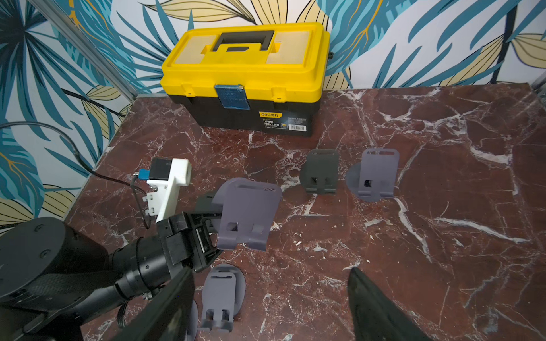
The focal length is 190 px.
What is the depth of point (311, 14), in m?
0.428
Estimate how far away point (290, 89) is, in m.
0.349
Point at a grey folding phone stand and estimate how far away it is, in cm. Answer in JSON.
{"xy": [370, 178], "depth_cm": 35.1}
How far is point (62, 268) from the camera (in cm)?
14.8
